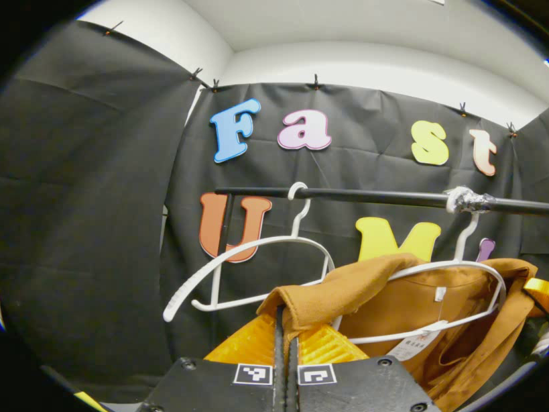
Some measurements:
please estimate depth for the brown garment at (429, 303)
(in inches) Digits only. 6.2
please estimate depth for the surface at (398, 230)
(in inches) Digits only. 25.6
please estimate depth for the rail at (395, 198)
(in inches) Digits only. 8.2
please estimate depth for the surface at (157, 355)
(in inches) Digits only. 25.1
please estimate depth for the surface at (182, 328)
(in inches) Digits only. 29.0
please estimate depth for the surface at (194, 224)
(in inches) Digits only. 33.1
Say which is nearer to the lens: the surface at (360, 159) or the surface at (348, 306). surface at (348, 306)
